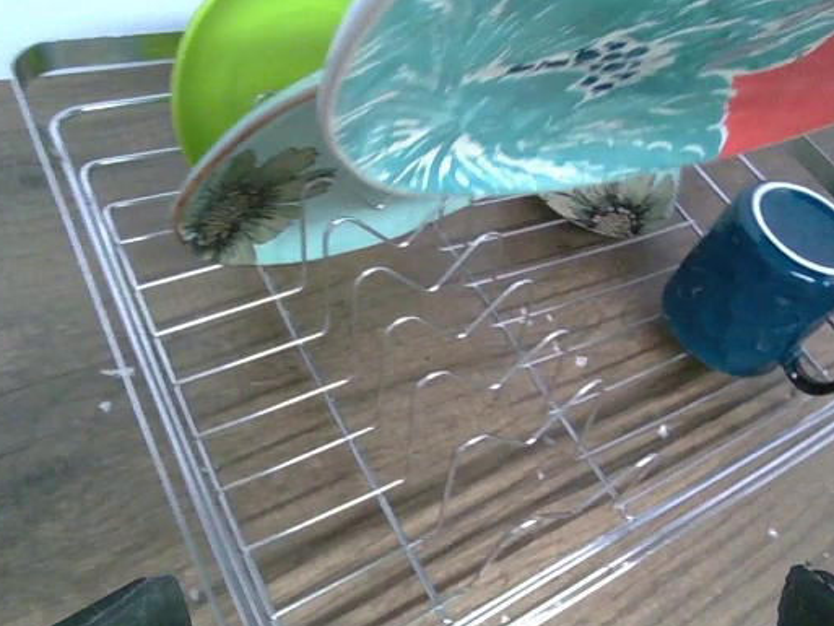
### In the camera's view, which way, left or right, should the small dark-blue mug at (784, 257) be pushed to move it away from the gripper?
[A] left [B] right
B

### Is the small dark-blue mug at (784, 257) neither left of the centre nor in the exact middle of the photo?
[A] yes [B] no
A

